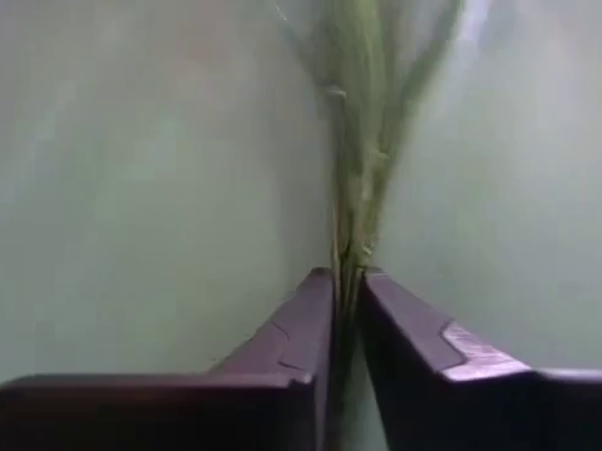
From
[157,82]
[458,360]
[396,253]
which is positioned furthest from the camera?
[157,82]

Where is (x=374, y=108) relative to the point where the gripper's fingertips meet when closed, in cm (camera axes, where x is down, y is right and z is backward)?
(-5.2, 0.8, -0.8)

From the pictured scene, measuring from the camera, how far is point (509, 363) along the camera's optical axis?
58 mm

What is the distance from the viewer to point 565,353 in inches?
3.63

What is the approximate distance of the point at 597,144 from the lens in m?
0.11

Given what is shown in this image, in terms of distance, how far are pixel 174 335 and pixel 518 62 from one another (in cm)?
12.3

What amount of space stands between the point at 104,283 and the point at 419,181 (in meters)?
0.09

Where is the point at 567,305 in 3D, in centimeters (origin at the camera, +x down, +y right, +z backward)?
(1.9, 6.4, -9.6)

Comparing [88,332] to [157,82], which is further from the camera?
[157,82]

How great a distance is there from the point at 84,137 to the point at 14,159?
0.067 feet

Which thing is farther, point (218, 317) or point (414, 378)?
point (218, 317)

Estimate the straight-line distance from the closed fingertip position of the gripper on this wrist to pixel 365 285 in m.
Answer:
0.01

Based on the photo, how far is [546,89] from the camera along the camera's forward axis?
0.12 meters

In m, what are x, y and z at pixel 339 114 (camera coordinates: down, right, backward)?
(-0.032, 0.011, -0.117)

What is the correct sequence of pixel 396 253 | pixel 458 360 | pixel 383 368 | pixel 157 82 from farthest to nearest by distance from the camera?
pixel 157 82
pixel 396 253
pixel 383 368
pixel 458 360

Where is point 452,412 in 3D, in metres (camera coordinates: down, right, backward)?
(0.024, 0.020, -0.052)

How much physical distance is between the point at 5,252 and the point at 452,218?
117 mm

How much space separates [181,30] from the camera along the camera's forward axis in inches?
5.10

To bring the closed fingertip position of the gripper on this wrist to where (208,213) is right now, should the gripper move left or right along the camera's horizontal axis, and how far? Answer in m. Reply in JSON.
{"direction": "left", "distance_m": 0.038}

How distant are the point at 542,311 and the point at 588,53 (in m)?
0.08

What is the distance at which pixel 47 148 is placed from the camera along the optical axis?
118 mm

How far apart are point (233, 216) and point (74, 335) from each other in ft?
0.16

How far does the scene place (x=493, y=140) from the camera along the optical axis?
0.363 feet

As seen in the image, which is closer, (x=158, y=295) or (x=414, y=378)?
(x=414, y=378)

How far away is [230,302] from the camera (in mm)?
101

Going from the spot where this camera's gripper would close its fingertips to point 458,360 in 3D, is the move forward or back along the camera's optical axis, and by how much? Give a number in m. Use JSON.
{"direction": "back", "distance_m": 0.049}

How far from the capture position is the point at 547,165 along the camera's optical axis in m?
0.11
